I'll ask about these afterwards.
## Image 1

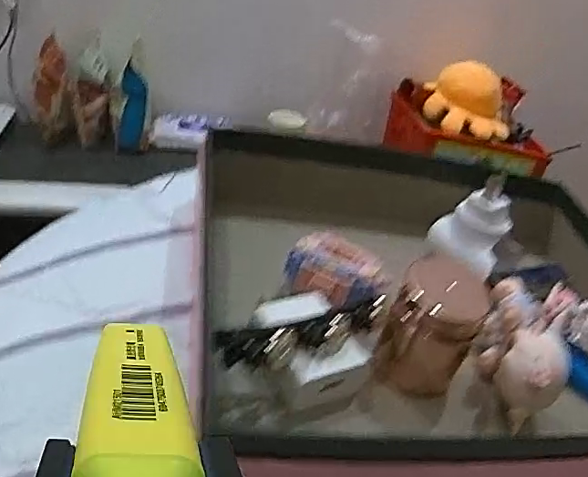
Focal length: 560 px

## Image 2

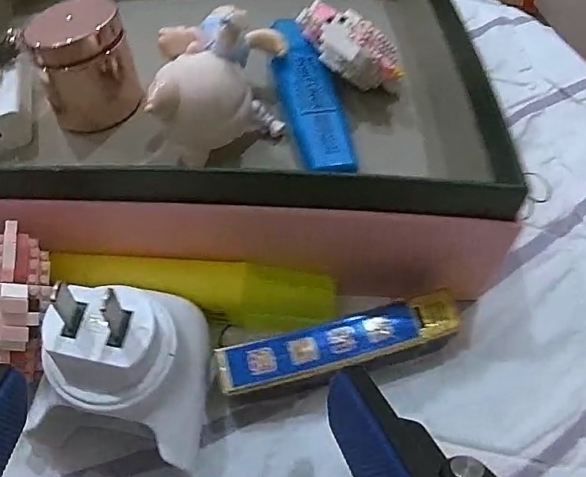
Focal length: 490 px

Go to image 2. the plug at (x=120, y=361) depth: 10.9 cm
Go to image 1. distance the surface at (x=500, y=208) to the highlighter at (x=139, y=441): 30.1 cm
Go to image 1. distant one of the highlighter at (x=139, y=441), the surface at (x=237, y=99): the surface at (x=237, y=99)
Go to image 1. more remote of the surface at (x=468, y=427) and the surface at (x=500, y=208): the surface at (x=500, y=208)
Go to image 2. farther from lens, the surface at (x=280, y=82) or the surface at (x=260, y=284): the surface at (x=280, y=82)
